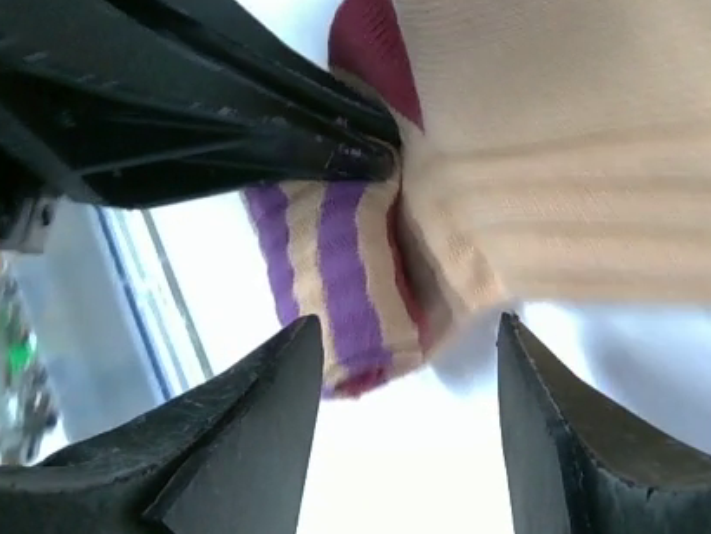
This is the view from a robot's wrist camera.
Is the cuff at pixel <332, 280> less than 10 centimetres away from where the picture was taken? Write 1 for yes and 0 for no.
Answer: 0
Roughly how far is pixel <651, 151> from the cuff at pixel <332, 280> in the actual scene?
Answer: 86 millimetres.
